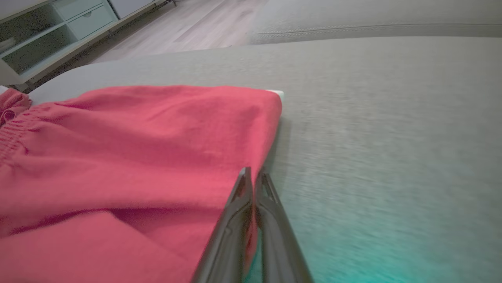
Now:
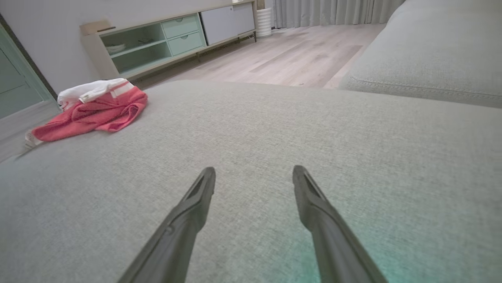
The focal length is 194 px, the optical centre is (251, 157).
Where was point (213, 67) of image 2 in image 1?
[132, 44]
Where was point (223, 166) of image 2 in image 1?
hidden
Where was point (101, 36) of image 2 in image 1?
out of view
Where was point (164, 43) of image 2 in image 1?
[65, 26]
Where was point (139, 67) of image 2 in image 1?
[43, 62]
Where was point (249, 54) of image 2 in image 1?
[170, 22]
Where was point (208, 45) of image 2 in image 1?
[120, 19]
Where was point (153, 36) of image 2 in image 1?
[47, 21]
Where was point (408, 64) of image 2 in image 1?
[298, 8]
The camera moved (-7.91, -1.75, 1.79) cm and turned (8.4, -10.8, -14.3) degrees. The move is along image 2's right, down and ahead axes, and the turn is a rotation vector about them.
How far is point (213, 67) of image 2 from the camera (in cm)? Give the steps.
Match in image 1: (132, 44)
Lens distortion: small
Without the rotation = (132, 44) rotated by (-8.4, 10.8, 14.3) degrees = (207, 68)
Disparity in x = 207 − 213 = -6 px, too small to triangulate
Depth ≈ 199.7 cm
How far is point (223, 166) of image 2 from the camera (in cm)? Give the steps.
Match in image 1: hidden, so can't triangulate
Depth ≈ 16.8 cm
